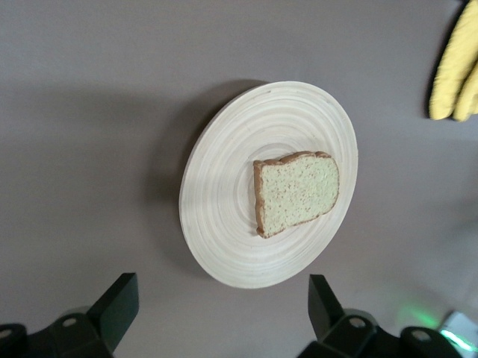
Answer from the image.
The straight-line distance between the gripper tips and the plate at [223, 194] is 232 mm.
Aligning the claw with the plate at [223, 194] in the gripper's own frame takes 14 mm to the left and 26 mm up.
